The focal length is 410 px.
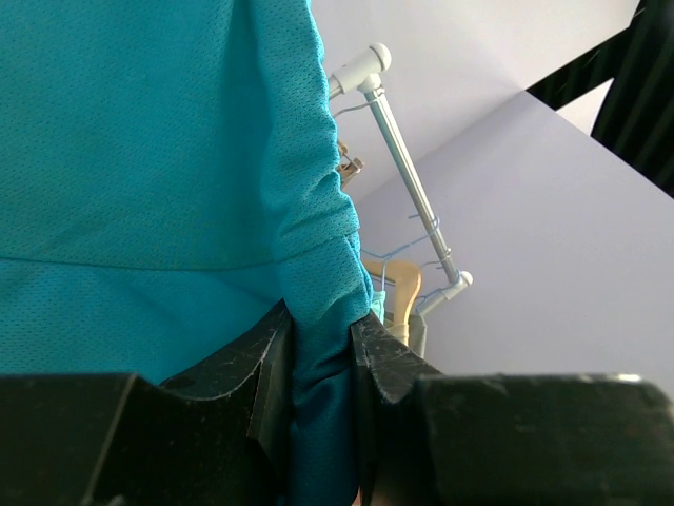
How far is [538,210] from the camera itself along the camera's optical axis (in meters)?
0.828

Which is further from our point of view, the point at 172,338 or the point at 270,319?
the point at 172,338

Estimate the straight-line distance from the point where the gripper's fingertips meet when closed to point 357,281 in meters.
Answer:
0.041

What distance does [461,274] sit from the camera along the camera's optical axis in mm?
760

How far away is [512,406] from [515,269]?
835mm

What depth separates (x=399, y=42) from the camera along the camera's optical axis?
70.3 centimetres

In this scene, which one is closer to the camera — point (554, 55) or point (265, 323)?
point (265, 323)

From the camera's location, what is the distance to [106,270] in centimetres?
12.9

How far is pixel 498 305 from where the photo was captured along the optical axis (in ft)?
2.576

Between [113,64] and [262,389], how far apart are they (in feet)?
0.365

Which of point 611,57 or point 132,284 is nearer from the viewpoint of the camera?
point 132,284

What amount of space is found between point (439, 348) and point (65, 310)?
73.9cm

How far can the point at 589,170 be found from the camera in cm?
82.2

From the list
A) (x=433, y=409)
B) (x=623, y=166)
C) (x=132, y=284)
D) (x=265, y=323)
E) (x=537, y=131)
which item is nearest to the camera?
(x=433, y=409)

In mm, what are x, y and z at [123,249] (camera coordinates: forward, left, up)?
(130, 69, 3)

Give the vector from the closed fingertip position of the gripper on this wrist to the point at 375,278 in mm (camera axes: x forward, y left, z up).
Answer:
(562, -67, -18)

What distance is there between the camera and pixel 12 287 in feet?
0.397

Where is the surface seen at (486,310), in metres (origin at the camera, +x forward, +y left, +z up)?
(0.789, -0.280, -0.099)

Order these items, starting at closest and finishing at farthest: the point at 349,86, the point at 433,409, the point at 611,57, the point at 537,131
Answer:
the point at 433,409
the point at 349,86
the point at 537,131
the point at 611,57

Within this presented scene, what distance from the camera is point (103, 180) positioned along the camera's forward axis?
12.6cm

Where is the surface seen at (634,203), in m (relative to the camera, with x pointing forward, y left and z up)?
(0.768, -0.555, 0.103)

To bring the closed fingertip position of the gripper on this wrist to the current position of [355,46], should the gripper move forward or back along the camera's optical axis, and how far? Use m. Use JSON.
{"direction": "forward", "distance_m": 0.523}

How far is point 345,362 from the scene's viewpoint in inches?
3.41

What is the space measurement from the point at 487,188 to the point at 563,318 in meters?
0.313

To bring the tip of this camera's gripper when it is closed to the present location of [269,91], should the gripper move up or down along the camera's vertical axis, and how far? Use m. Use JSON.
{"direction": "up", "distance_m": 0.063}

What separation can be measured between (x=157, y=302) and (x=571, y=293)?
30.68 inches
